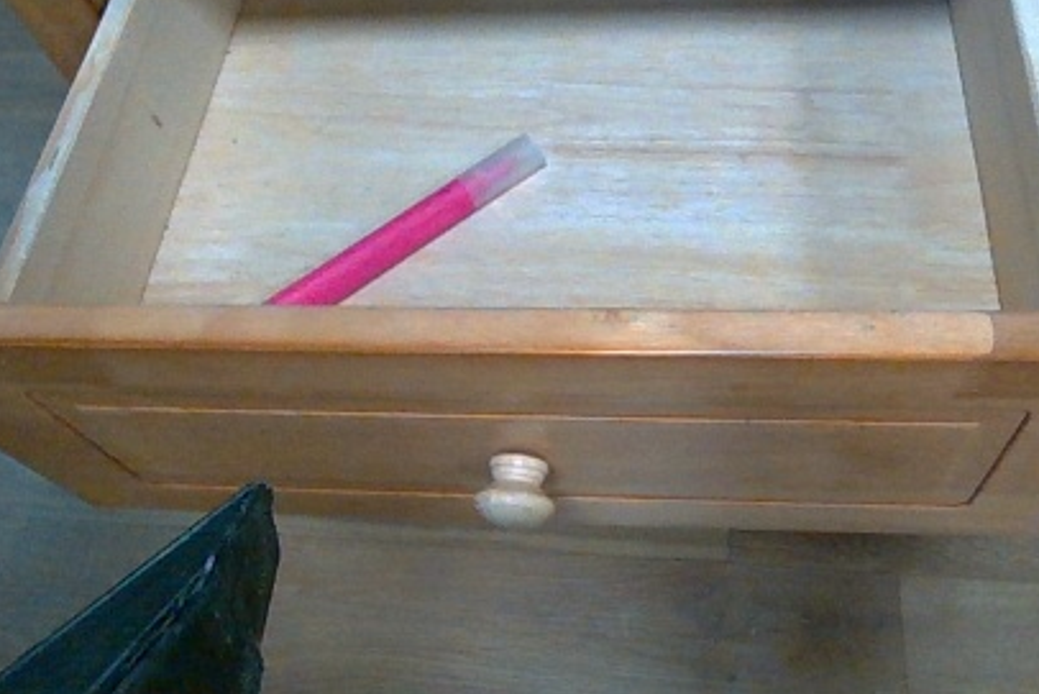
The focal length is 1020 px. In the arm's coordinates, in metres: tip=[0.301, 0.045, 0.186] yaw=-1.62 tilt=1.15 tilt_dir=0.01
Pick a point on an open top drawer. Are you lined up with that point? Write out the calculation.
Open top drawer: pixel (541, 336)
Spot straight below the gripper: below the image
Error right in the image ≈ -0.037 m
Error up in the image ≈ 0.101 m
Image right, in the arm's axes = (cos(yaw), sin(yaw)) = (cos(-1.62), sin(-1.62)) = (-0.049, -0.999)
Image up, in the arm's axes = (-sin(yaw), cos(yaw)) = (0.999, -0.049)
Move = error right × image right + error up × image up = -0.037 × (-0.049, -0.999) + 0.101 × (0.999, -0.049) = (0.103, 0.032) m
Goal = tip + move = (0.301, 0.045) + (0.103, 0.032) = (0.404, 0.077) m
Distance to move = √(0.103² + 0.032²) = 0.108 m
Lined up (within 0.02 m)? 0.108 ≥ 0.02, so no
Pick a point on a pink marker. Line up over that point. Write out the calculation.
Pink marker: pixel (405, 234)
Spot straight below the gripper: below the image
Error right in the image ≈ -0.108 m
Error up in the image ≈ 0.207 m
Image right, in the arm's axes = (cos(yaw), sin(yaw)) = (cos(-1.62), sin(-1.62)) = (-0.049, -0.999)
Image up, in the arm's axes = (-sin(yaw), cos(yaw)) = (0.999, -0.049)
Move = error right × image right + error up × image up = -0.108 × (-0.049, -0.999) + 0.207 × (0.999, -0.049) = (0.212, 0.098) m
Goal = tip + move = (0.301, 0.045) + (0.212, 0.098) = (0.513, 0.143) m
Distance to move = √(0.212² + 0.098²) = 0.234 m
Lined up already (within 0.02 m)? 0.234 ≥ 0.02, so no
